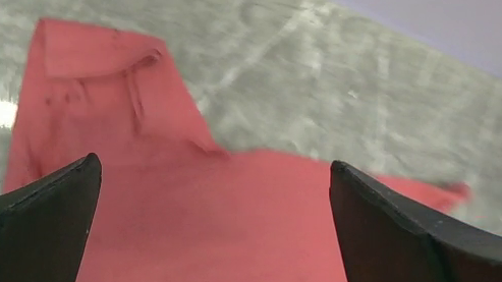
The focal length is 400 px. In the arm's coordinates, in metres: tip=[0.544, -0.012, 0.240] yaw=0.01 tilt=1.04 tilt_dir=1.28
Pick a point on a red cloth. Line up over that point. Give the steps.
Red cloth: at (212, 263)
Where the gripper would land: (110, 158)
Error right in the image ≈ 0.100 m
Error up in the image ≈ -0.100 m
Image right, in the arm's axes = (cos(yaw), sin(yaw)) = (cos(0.01), sin(0.01)) = (1.000, 0.010)
Image up, in the arm's axes = (-sin(yaw), cos(yaw)) = (-0.010, 1.000)
Move = error right * image right + error up * image up = 0.100 * (1.000, 0.010) + (-0.100) * (-0.010, 1.000) = (0.101, -0.099) m
New position = tip + move = (0.544, -0.012) + (0.101, -0.099) = (0.645, -0.111) m
Distance to move = sqrt(0.101^2 + (-0.099)^2) = 0.141 m
Lined up before moving (within 0.02 m)? 0.141 >= 0.02, so no
